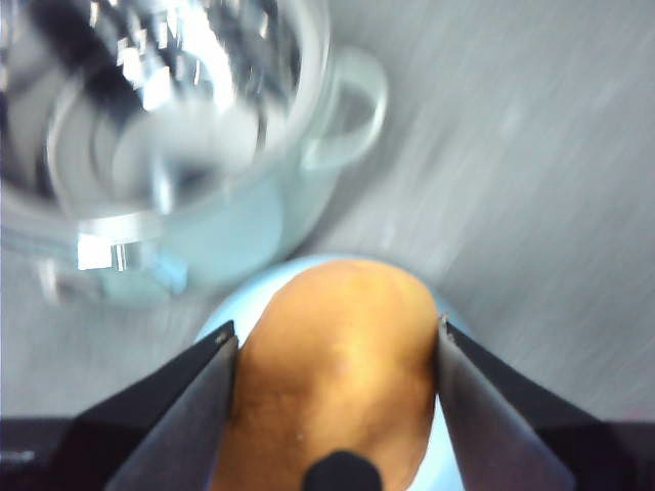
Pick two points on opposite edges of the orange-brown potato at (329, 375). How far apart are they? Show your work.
True span ≈ 5.0 cm
Endpoints: (237, 374), (433, 378)
Apparent span = √((433 - 237)² + (378 - 374)²) = 196 px
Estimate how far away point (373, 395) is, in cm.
9.9
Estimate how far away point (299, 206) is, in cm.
29.4
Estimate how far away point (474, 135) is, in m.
0.39
